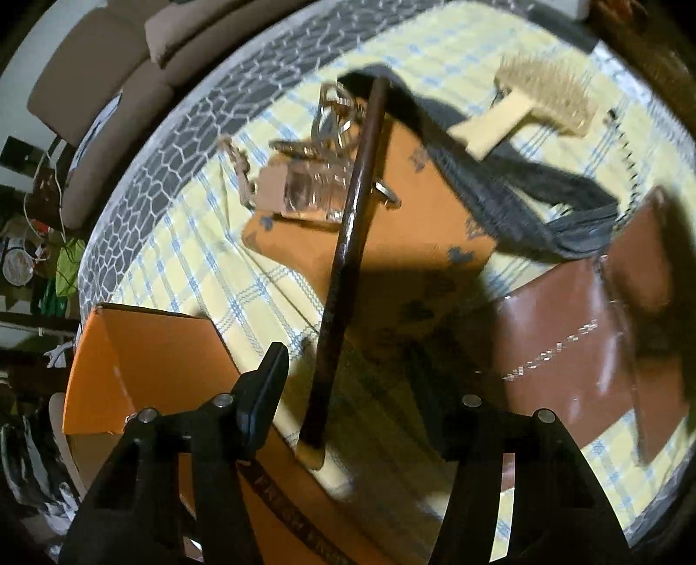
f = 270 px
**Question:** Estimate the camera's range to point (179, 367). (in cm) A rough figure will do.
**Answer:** Point (179, 367) sits about 12 centimetres away.

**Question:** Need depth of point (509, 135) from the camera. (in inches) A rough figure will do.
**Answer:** Approximately 6 inches.

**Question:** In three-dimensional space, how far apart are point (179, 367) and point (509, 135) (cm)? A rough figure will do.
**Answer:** ~25 centimetres

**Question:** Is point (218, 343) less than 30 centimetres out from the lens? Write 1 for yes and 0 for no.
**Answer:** 1

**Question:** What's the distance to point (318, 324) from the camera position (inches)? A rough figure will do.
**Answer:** 6 inches, roughly.

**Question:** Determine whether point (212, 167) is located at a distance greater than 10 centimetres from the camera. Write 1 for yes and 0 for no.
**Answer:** 1

